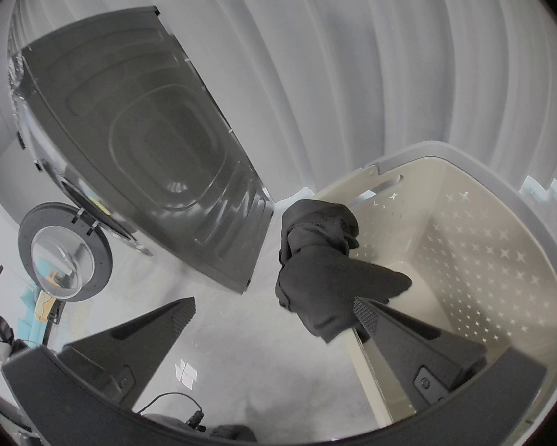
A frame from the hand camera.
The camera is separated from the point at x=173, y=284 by 71cm.
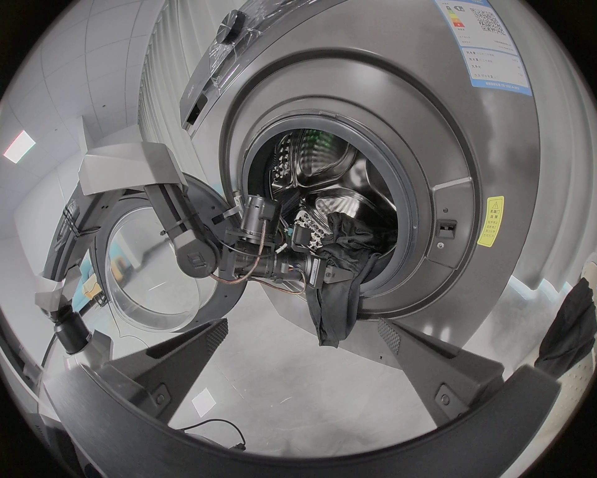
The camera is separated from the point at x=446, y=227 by 14cm.
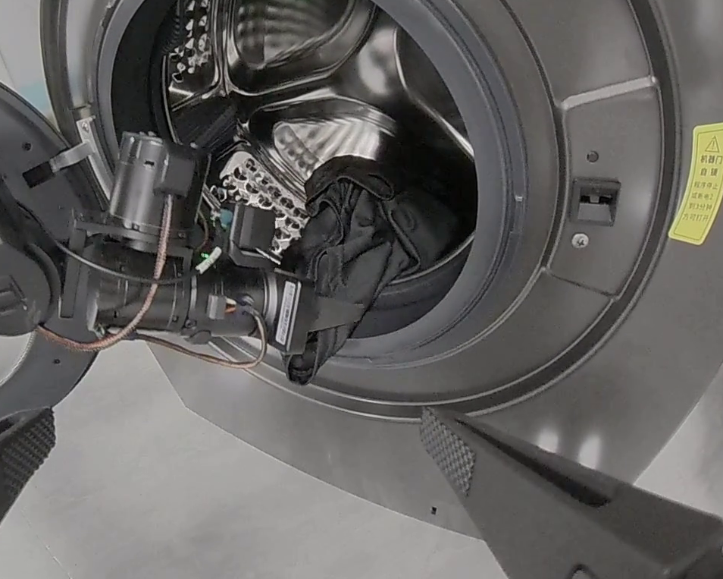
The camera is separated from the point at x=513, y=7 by 14cm.
